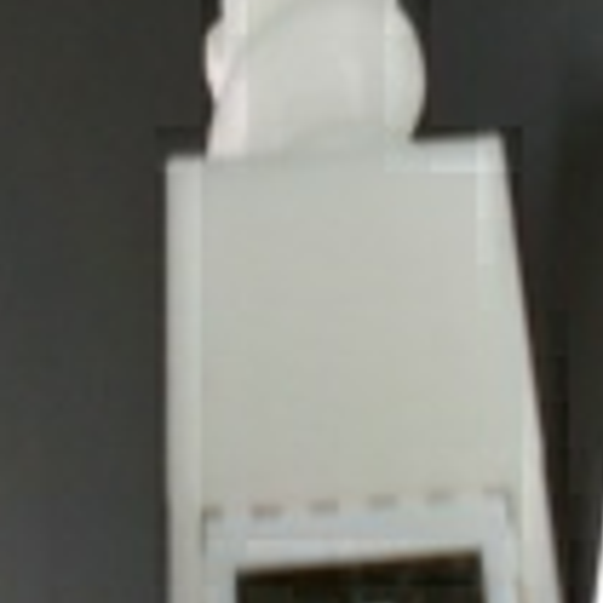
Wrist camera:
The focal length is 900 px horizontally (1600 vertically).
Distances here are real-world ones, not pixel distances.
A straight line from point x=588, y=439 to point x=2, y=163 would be 0.126 meters long.
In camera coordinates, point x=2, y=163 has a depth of 0.186 meters.
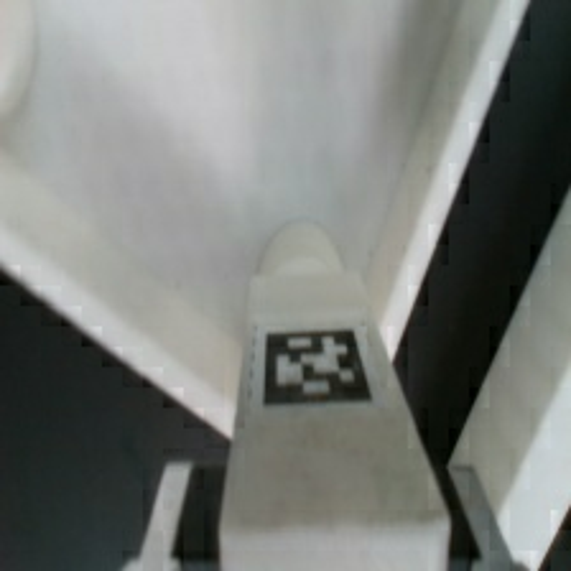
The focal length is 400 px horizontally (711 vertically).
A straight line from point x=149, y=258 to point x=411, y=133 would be 0.094 meters long.
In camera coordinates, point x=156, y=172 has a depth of 0.138 meters.
